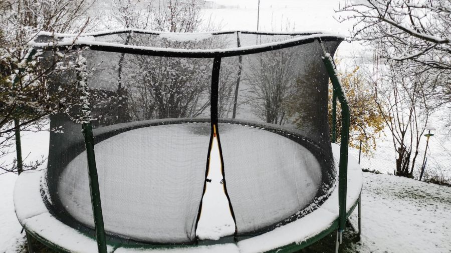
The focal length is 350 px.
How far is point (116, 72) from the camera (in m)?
3.797
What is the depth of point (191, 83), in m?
3.980
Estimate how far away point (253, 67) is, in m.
4.024
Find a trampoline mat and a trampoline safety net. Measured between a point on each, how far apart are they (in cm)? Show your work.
Trampoline mat: at (178, 179), depth ~ 398.9 cm
Trampoline safety net: at (181, 129), depth ~ 406.2 cm
Gap in the image plane ~ 57.6 cm
Depth gap = 406.2 - 398.9 = 7.3 cm
Distance = sqrt(gap in the image plane**2 + depth gap**2) = sqrt(57.6**2 + 7.3**2) = 58.1 cm
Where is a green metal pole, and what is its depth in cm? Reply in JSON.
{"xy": [344, 137], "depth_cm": 418.2}
